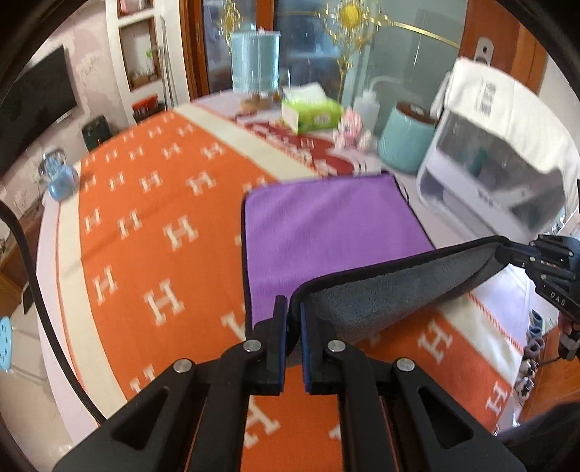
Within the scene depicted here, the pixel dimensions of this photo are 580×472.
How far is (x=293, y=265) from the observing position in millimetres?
274

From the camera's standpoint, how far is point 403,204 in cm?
35.4

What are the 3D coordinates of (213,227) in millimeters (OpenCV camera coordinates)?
(-110, -26, 310)

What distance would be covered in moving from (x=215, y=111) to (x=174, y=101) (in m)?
1.270

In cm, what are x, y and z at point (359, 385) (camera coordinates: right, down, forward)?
(2.1, 4.1, 5.4)

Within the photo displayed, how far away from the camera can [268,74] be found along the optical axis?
1.555 ft

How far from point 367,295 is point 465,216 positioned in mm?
357

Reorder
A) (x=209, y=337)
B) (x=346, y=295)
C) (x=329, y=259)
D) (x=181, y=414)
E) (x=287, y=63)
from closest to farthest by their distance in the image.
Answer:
(x=181, y=414)
(x=346, y=295)
(x=209, y=337)
(x=329, y=259)
(x=287, y=63)

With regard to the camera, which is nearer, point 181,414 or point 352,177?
point 181,414

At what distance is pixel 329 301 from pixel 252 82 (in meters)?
0.605

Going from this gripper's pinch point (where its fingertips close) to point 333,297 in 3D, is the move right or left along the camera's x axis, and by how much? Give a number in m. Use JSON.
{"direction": "right", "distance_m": 0.024}

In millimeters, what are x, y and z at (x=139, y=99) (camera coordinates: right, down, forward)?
(-1177, -1152, 1171)

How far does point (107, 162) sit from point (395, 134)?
2.359 feet

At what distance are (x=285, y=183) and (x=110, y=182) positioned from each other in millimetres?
408

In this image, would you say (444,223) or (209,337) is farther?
(444,223)

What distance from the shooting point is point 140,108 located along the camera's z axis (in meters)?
1.070

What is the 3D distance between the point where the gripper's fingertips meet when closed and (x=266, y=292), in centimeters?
12.7

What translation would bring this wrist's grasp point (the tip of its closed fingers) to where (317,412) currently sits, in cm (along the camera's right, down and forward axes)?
(2.9, 13.6, 5.1)

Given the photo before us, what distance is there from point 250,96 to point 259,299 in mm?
618

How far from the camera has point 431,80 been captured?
0.327 metres

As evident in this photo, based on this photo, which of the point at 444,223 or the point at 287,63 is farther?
the point at 287,63

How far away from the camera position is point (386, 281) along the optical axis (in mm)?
120

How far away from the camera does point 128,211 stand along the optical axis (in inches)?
12.82

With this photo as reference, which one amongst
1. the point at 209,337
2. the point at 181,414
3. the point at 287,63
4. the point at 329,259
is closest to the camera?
the point at 181,414

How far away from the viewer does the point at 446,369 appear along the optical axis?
19.9cm

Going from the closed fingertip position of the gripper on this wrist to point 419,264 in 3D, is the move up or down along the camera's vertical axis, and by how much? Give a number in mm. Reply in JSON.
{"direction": "up", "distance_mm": 23}

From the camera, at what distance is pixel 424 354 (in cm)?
21.4
